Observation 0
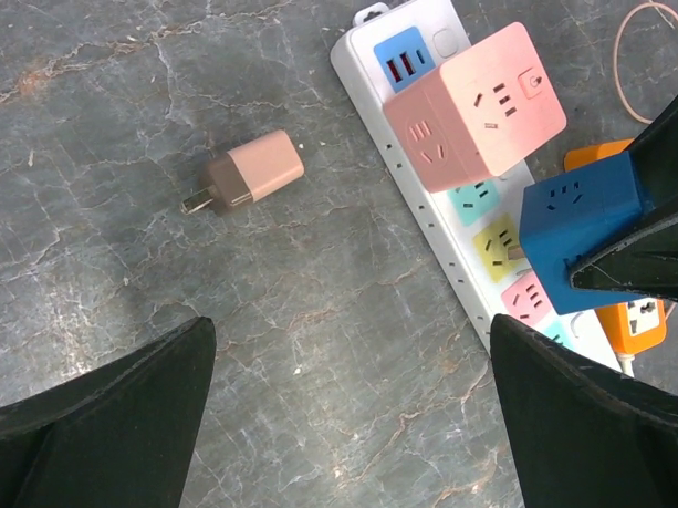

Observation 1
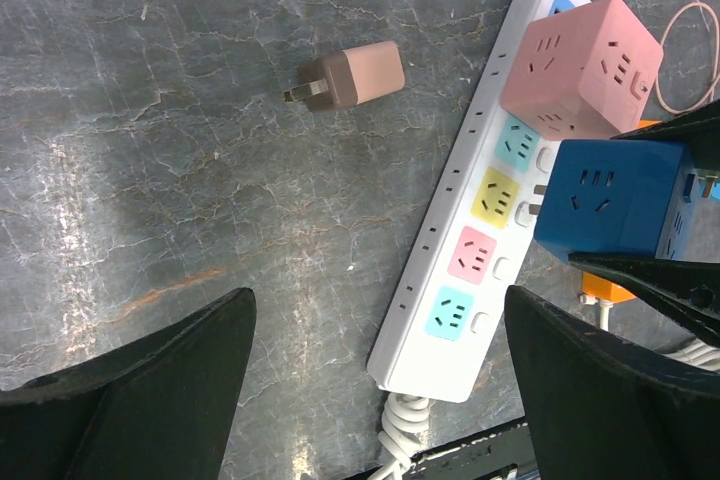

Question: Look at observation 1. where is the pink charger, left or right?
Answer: Right

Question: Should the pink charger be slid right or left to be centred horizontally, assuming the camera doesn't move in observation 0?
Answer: Left

